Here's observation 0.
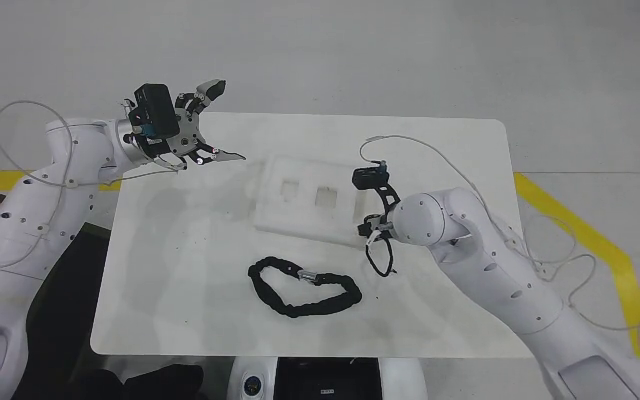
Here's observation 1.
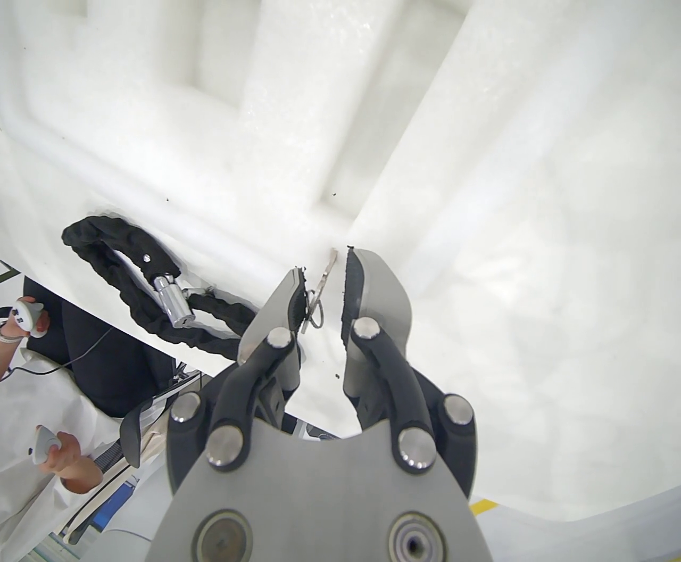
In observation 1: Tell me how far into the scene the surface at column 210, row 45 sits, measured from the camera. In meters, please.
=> 0.108
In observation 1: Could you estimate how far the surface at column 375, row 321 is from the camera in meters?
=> 0.082
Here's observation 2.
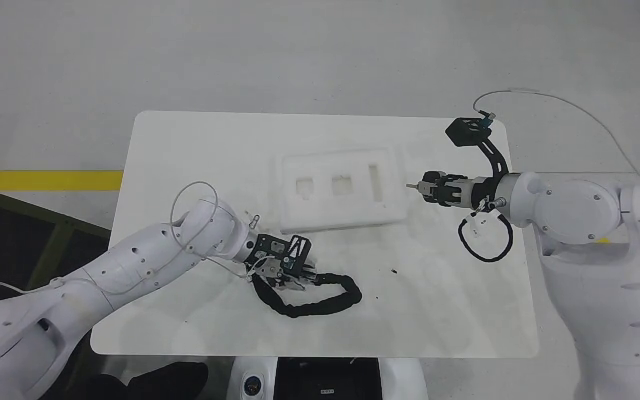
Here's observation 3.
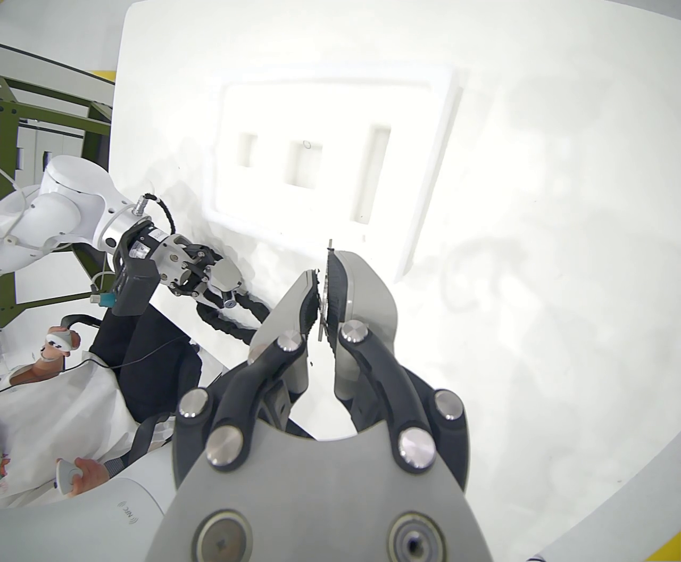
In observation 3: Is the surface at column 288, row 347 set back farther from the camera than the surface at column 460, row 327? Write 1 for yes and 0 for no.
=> 0
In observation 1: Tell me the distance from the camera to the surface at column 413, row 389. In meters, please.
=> 0.065
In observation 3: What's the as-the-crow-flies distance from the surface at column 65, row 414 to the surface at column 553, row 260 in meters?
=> 1.048
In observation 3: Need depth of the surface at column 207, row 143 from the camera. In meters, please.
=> 0.346
